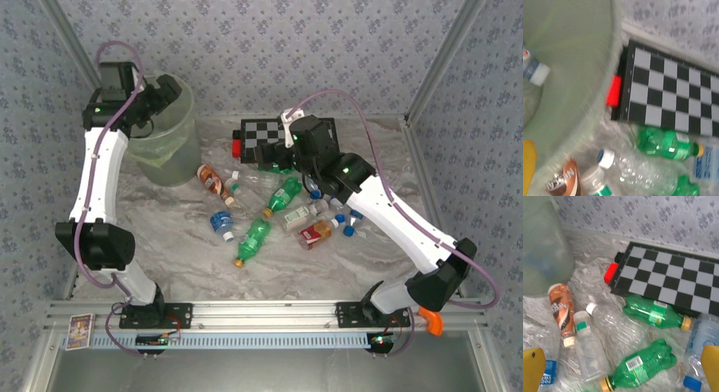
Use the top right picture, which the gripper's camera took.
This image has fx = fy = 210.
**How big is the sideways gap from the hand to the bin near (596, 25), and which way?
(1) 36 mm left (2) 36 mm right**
1

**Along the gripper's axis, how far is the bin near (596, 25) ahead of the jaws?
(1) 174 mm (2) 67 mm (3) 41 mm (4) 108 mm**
4

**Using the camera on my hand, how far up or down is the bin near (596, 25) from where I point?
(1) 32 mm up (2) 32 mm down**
1

